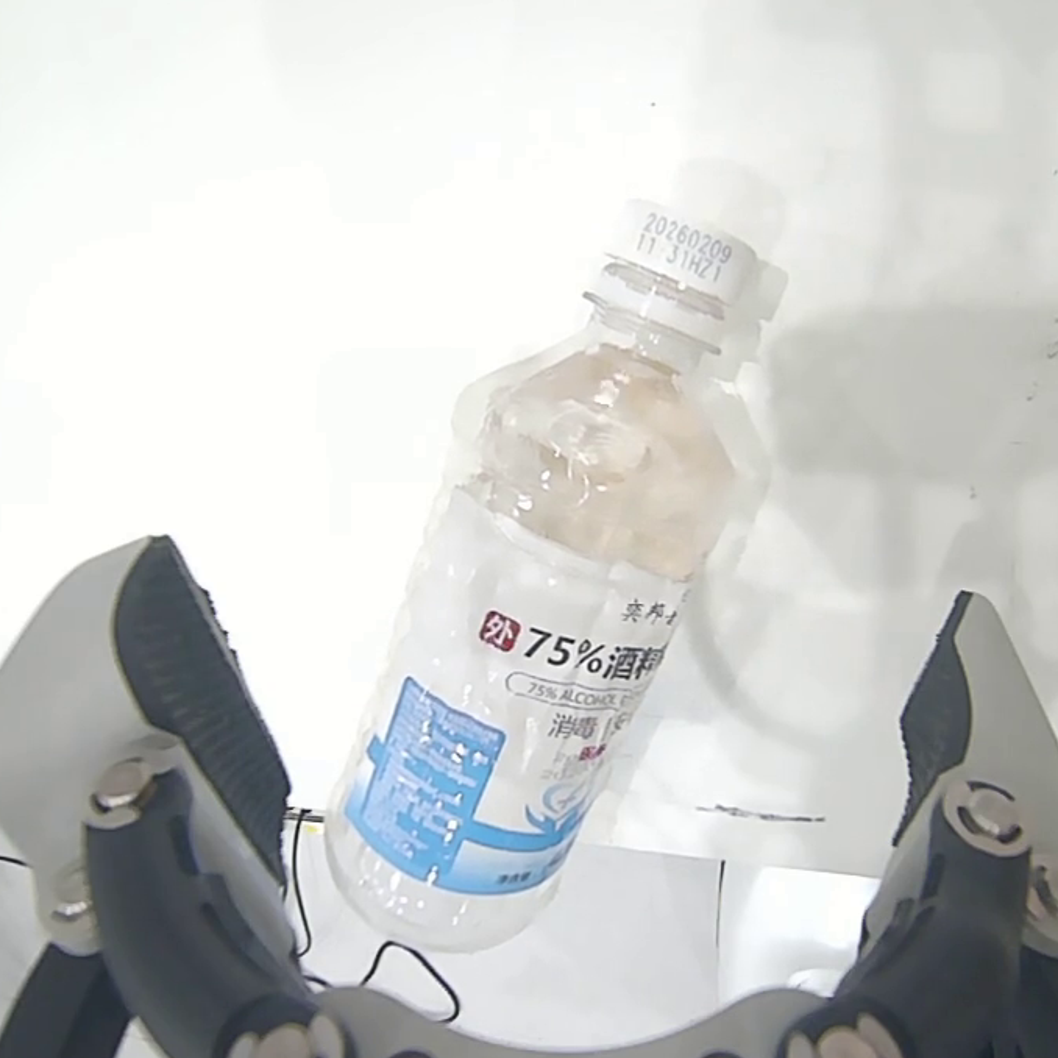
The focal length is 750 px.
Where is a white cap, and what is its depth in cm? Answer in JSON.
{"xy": [673, 273], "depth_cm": 15.8}
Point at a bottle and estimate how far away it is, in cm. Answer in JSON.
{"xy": [582, 507], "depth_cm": 14.9}
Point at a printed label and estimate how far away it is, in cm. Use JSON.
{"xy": [528, 657], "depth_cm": 15.7}
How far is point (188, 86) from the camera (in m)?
0.204
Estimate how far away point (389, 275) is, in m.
0.207
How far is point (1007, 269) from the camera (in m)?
0.182
